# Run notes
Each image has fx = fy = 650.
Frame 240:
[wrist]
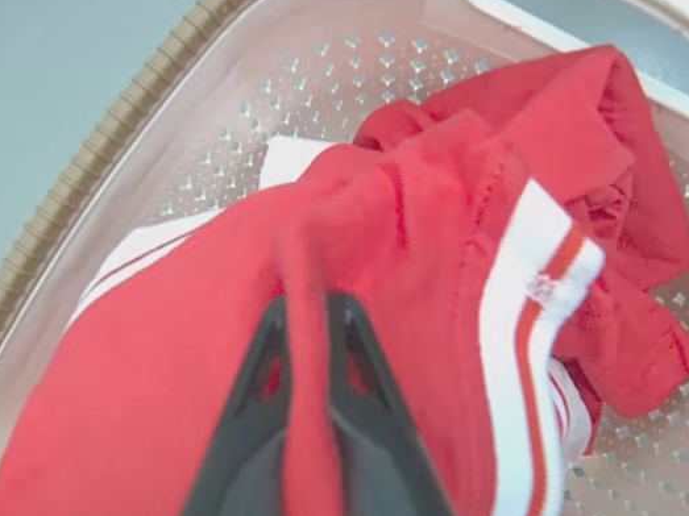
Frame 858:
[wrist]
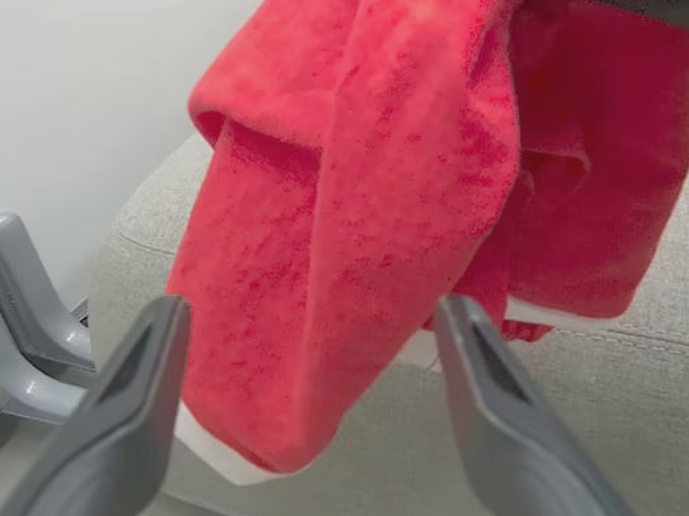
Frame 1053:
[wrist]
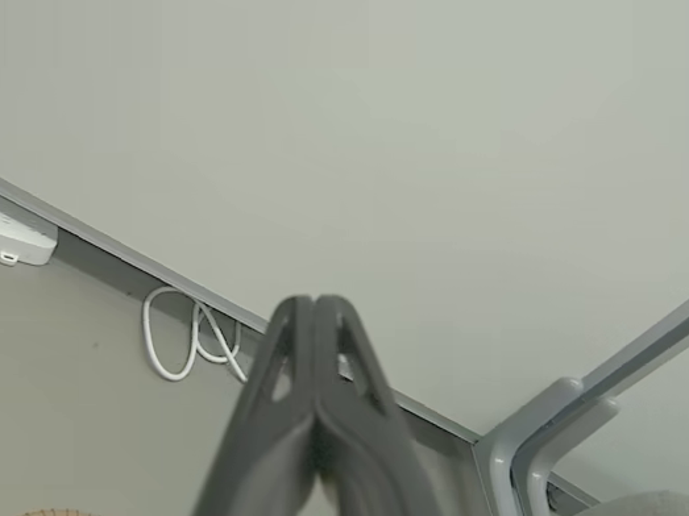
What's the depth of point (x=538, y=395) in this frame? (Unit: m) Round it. Approximately 0.90 metres.
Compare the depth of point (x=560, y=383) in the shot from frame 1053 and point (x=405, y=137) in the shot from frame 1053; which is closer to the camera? Point (x=405, y=137) in the shot from frame 1053 sits closer.
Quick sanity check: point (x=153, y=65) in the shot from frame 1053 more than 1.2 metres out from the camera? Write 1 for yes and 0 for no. 0
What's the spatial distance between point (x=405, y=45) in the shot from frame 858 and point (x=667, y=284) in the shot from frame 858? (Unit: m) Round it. Around 0.26 metres, point to point.
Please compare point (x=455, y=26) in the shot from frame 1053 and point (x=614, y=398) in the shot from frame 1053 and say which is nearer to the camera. Looks like point (x=455, y=26) in the shot from frame 1053.
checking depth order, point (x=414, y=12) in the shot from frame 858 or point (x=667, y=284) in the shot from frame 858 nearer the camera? Pretty sure it's point (x=414, y=12) in the shot from frame 858.
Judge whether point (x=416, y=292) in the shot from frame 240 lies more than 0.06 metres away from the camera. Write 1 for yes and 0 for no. 1
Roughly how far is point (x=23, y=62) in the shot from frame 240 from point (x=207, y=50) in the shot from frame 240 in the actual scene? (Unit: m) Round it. 0.24 metres or so.
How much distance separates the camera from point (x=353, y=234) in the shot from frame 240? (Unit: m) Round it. It's 0.11 metres away.
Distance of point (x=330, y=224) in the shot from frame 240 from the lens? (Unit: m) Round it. I'd say 0.11 metres.
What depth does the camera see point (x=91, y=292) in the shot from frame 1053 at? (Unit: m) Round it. Around 0.78 metres.
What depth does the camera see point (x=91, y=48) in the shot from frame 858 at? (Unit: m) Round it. It's 0.75 metres away.
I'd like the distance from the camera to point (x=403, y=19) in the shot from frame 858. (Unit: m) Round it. It's roughly 0.11 metres from the lens.
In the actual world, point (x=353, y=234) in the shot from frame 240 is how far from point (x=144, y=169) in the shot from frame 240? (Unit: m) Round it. Roughly 0.14 metres.
